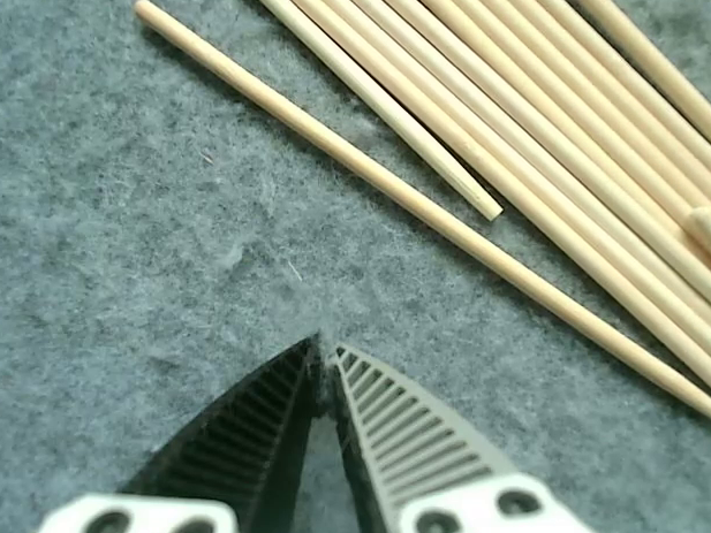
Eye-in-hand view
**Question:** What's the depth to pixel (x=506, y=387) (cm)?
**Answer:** 13.2 centimeters

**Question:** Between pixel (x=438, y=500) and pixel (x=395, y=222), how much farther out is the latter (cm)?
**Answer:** 6.5 centimeters

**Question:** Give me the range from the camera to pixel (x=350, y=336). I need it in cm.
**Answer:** 13.4 centimeters

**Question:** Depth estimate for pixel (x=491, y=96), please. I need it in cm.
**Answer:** 13.9 centimeters

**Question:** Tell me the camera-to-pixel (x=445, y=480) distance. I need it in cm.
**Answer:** 8.1 centimeters

